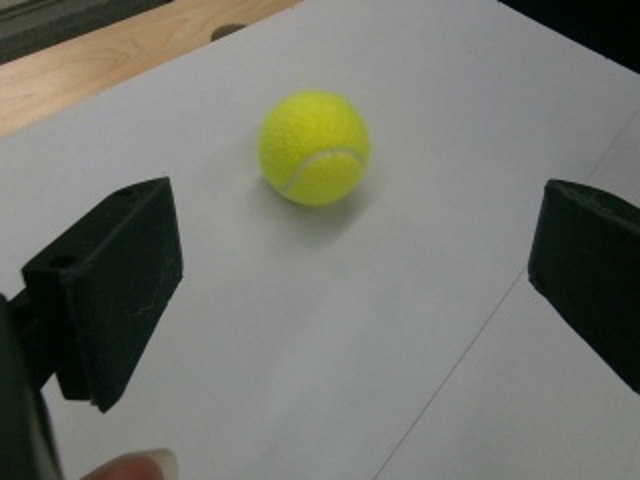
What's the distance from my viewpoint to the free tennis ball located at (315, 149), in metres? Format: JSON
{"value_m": 0.229}
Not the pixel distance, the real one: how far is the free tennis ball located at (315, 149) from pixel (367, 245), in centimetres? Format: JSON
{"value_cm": 6.9}
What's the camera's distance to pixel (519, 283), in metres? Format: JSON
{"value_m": 0.263}
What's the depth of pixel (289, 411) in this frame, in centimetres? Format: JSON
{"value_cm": 20.4}
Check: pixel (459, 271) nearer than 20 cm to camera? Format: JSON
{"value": false}
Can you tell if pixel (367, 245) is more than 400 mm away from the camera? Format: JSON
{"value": false}
